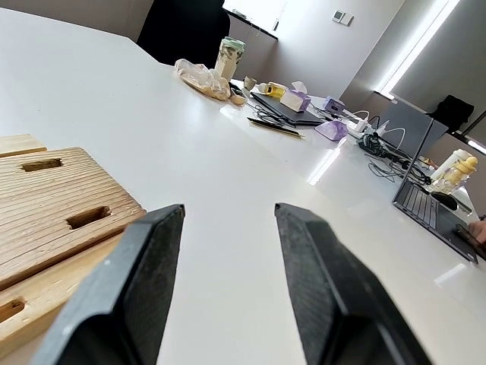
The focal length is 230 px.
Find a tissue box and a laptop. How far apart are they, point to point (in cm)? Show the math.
Tissue box: pixel (298, 100), depth: about 92.3 cm
Laptop: pixel (412, 199), depth: about 69.2 cm
Offset in the image plane: about 48.3 cm
Depth offset = 92.3 - 69.2 = 23.1 cm
Straight-line distance = sqrt(offset in the image plane^2 + depth offset^2) = sqrt(48.3^2 + 23.1^2) = 53.5 cm
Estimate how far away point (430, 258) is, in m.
0.482
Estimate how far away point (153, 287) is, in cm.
6.7
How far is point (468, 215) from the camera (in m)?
0.829
